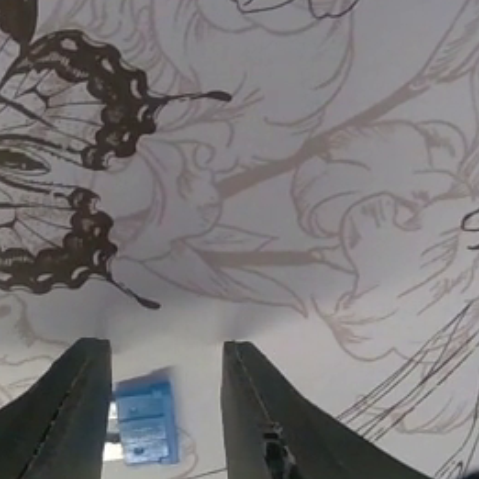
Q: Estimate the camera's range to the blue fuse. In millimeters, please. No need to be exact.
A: 157 millimetres
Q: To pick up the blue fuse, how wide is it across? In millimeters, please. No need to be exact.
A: 12 millimetres
